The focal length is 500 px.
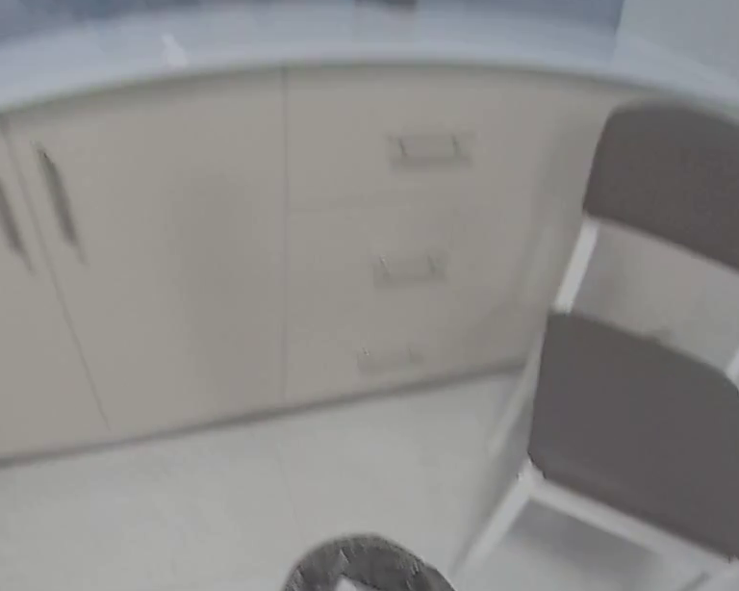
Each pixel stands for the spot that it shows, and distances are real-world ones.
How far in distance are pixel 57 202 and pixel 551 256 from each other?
93.9cm

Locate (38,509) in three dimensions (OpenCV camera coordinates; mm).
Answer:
(-692, 447, 828)

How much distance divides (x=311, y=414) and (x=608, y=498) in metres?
0.742

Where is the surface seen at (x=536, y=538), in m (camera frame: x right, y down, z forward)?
(0.385, 0.492, 1.006)

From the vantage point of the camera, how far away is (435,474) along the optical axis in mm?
1100

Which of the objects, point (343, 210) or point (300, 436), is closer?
point (343, 210)

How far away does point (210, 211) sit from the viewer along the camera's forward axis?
28.57 inches

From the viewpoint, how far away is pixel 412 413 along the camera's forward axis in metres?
1.239

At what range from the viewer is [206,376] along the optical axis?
3.004 ft

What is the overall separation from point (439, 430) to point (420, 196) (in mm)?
594

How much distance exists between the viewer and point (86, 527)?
0.822 metres

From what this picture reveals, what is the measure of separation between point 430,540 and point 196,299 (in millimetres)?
669

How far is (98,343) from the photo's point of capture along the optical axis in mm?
763

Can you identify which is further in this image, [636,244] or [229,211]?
[636,244]

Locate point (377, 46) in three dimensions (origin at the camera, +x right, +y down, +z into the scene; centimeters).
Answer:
(2.6, -34.2, 68.9)

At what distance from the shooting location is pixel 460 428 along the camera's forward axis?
1221 mm

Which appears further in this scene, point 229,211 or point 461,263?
point 461,263

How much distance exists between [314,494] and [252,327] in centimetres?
39.4

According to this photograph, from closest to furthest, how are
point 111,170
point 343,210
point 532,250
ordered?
point 111,170 → point 343,210 → point 532,250

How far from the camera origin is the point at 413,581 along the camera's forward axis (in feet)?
2.201

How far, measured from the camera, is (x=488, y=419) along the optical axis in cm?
126.2

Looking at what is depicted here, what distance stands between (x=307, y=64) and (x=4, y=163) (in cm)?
42.4

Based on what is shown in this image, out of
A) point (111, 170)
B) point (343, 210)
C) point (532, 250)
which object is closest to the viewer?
point (111, 170)
